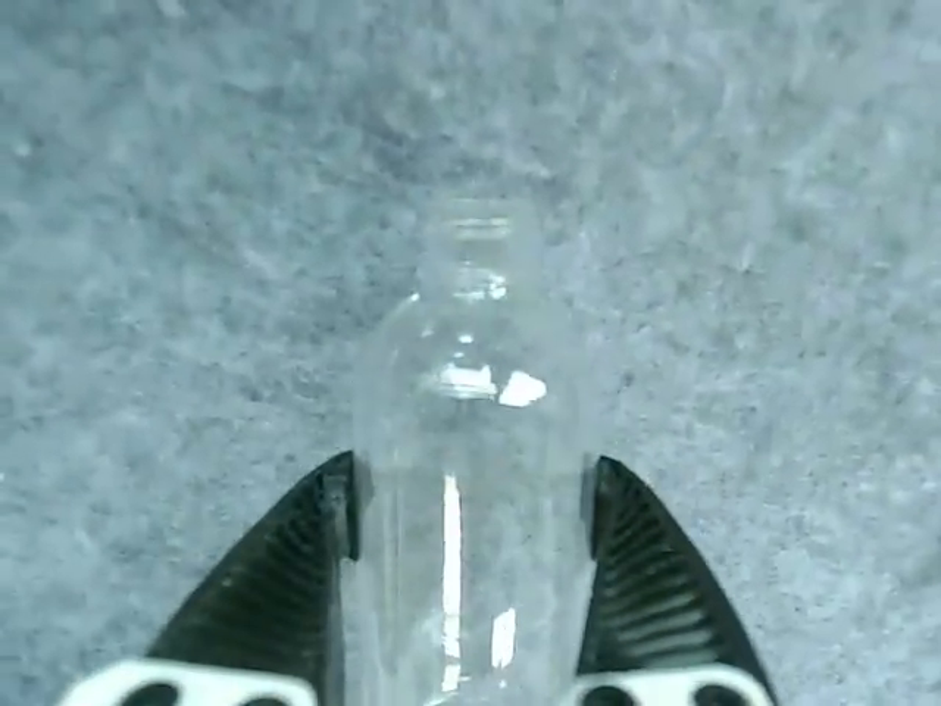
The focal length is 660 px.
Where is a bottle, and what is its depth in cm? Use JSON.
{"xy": [475, 569], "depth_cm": 14.5}
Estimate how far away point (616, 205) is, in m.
0.132
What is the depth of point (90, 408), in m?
0.140
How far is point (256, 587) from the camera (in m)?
0.089
